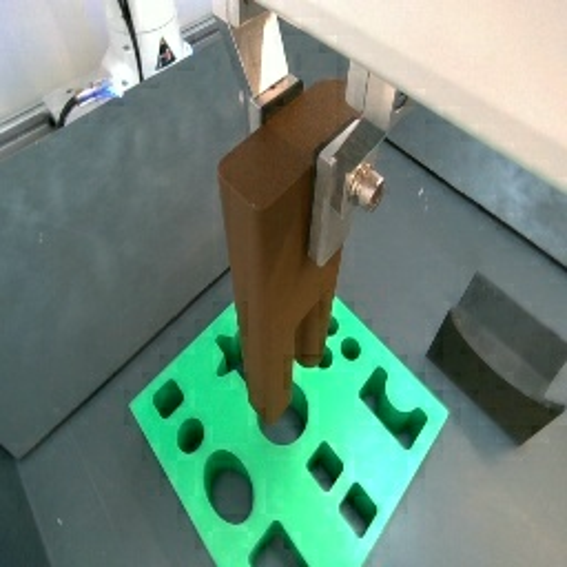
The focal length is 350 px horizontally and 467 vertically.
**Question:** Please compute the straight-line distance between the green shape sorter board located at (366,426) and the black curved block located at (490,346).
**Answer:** I get 20.7 centimeters.

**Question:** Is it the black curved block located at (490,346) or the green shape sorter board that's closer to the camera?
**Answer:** The green shape sorter board, by the look of it.

